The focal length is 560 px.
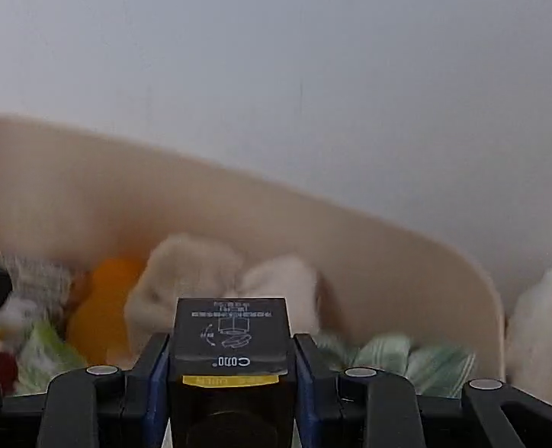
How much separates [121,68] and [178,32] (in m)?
0.046

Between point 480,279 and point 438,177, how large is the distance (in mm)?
95

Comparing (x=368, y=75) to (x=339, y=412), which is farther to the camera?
(x=368, y=75)

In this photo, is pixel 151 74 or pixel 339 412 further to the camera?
pixel 151 74

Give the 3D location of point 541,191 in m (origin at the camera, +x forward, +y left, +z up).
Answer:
(0.291, -0.146, 0.017)

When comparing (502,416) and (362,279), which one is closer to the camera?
(502,416)

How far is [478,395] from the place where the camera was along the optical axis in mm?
88

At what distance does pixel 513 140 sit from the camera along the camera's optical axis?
27.9cm

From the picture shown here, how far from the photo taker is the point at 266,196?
0.811 feet

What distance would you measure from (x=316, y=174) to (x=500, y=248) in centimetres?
11.7

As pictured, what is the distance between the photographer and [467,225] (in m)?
0.318

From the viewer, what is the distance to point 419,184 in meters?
0.311

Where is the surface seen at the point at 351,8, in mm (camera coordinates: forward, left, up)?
(262, -38, 103)

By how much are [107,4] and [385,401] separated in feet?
0.915

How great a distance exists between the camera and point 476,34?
251 millimetres

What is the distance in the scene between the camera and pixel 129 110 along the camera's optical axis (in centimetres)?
33.6

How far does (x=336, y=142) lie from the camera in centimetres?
31.1

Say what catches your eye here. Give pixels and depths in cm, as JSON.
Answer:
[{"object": "black box", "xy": [231, 376], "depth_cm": 11.2}]
